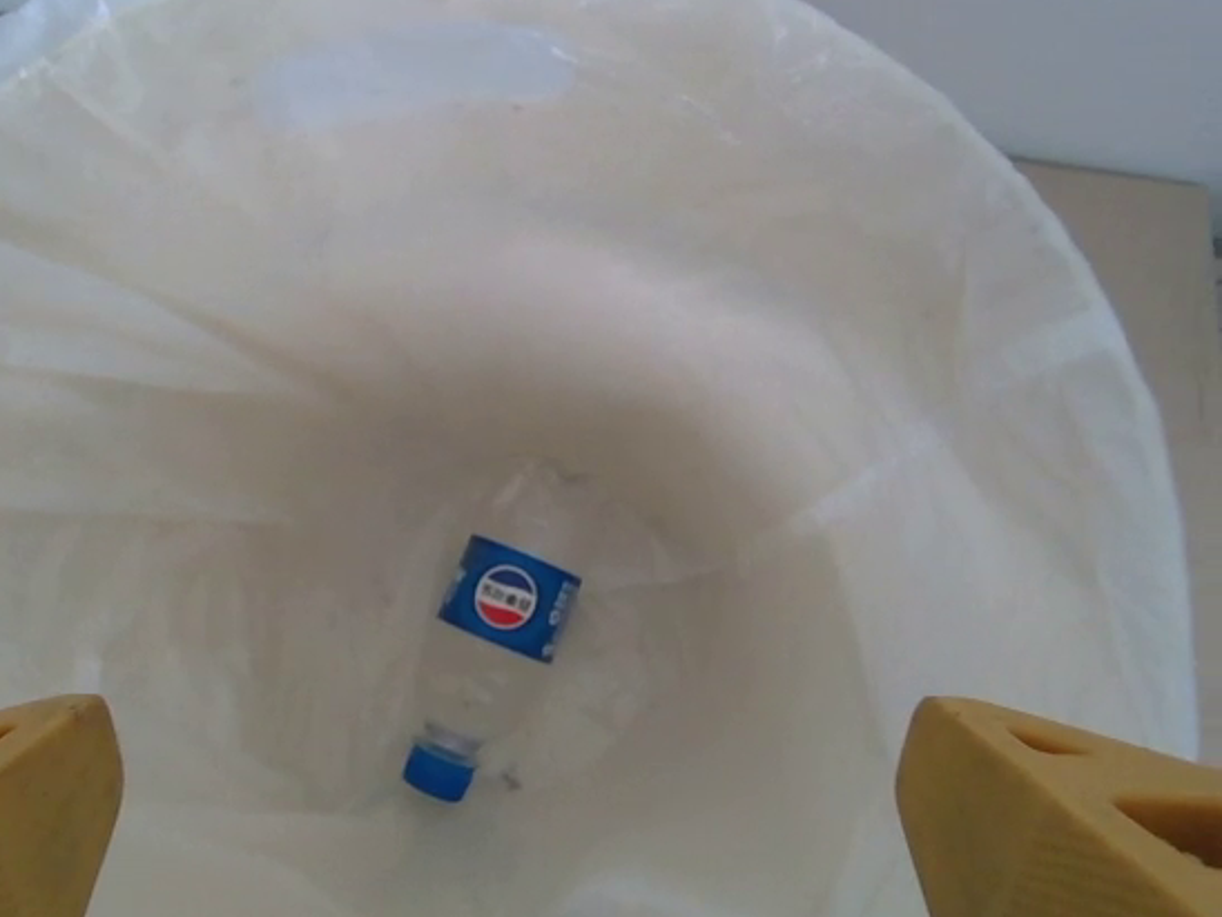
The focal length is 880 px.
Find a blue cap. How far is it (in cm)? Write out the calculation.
Position in the image: (435, 773)
Endpoints: (405, 762), (467, 787)
Apparent size = √((467 - 405)² + (787 - 762)²) = 67 px
Physical size ≈ 3.0 cm
Depth = focal length × physical size / apparent size = 880 × 3.0 / 67 = 39.4 cm
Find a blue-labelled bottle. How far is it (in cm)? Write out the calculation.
Position in the image: (505, 605)
Endpoints: (435, 795), (556, 471)
Apparent size = √((556 - 435)² + (795 - 471)²) = 346 px
Physical size ≈ 15.5 cm
Depth = focal length × physical size / apparent size = 880 × 15.5 / 346 = 39.4 cm
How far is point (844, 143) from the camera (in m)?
0.204
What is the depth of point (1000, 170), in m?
0.176
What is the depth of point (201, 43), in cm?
21.1
